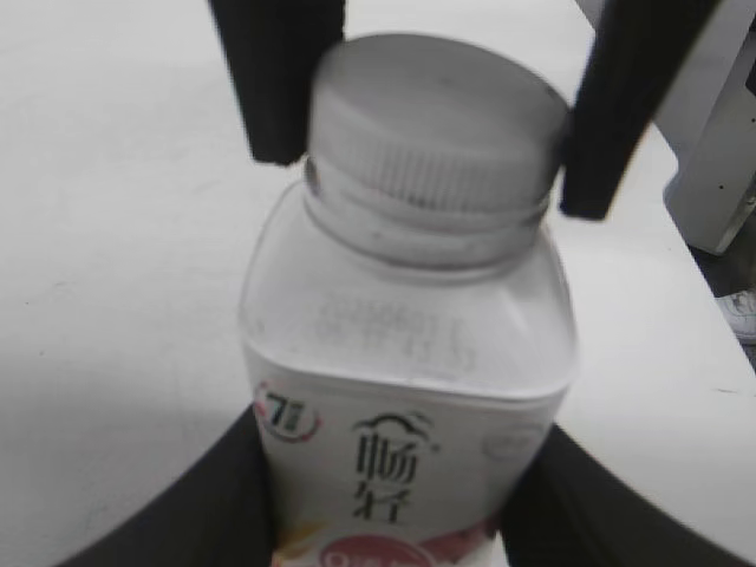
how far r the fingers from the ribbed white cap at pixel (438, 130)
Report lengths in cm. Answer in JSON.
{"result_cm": 6.9}
